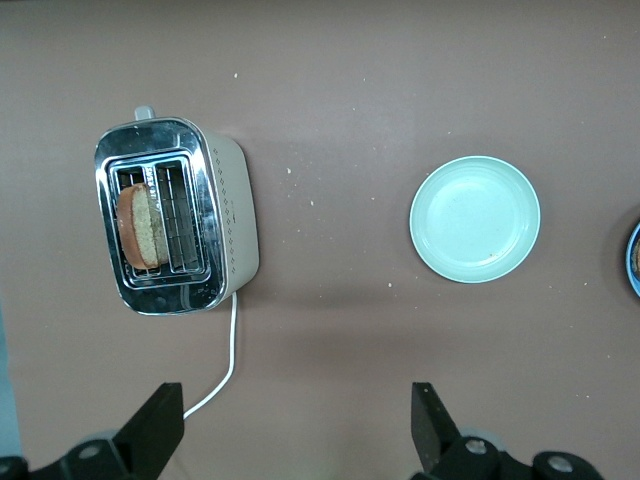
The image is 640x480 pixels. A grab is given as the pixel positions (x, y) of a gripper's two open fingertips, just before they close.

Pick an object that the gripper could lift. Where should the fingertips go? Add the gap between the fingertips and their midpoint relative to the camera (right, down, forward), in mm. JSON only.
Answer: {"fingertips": [[455, 156], [460, 186]], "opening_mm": 49, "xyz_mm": [212, -115, 610]}

